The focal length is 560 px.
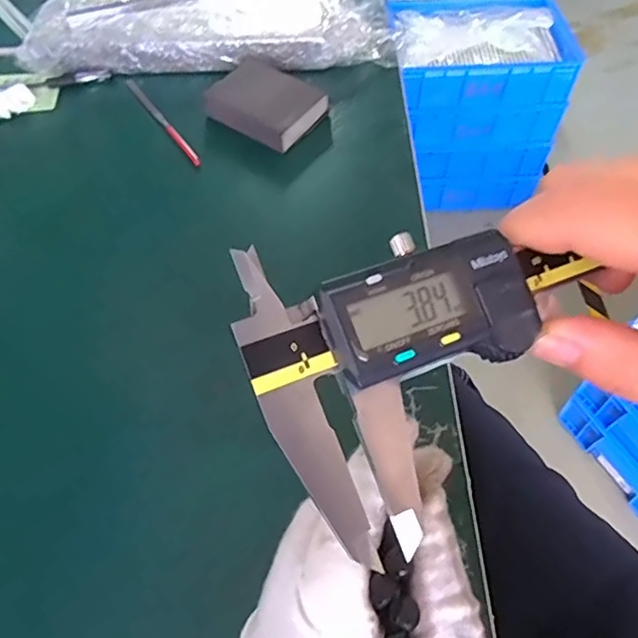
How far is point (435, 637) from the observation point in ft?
0.485

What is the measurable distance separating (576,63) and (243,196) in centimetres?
94.3

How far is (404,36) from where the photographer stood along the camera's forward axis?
1.200 m

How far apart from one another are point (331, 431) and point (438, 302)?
45 mm

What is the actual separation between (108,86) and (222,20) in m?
0.132

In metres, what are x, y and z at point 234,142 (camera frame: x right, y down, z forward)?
(-0.077, -0.162, 0.512)

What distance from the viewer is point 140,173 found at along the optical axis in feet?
1.706

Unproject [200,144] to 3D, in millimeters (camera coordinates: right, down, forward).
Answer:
(-108, -159, 511)

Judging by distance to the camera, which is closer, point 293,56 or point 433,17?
point 293,56

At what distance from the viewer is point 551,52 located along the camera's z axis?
3.874ft

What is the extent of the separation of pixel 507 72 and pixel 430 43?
18.5 cm

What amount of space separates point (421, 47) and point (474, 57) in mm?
113

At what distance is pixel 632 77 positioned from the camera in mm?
1765

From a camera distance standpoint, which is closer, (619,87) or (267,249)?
(267,249)

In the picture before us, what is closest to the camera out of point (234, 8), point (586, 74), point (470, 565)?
point (470, 565)

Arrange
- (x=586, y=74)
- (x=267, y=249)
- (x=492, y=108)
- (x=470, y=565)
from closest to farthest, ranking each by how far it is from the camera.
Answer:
1. (x=470, y=565)
2. (x=267, y=249)
3. (x=492, y=108)
4. (x=586, y=74)

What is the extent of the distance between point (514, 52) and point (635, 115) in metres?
0.846

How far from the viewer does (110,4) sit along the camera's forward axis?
1.887ft

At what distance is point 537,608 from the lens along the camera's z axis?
412 mm

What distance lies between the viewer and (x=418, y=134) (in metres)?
1.273

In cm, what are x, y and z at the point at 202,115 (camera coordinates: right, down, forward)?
(-11.1, -19.3, 53.1)

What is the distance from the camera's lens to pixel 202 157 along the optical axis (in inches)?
19.90
